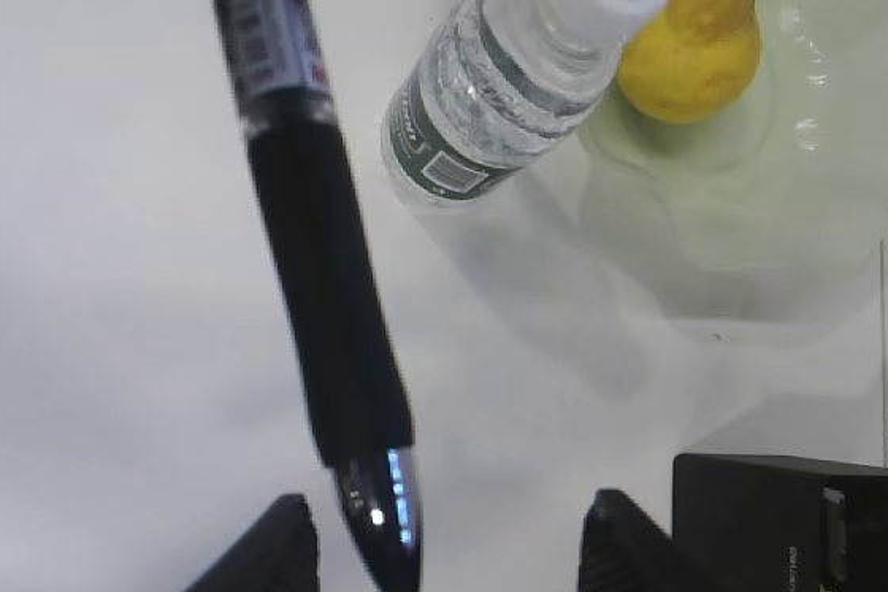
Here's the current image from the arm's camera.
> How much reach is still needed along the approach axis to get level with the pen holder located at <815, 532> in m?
0.142 m
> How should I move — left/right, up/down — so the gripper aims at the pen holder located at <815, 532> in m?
right 0.144 m, then down 0.115 m
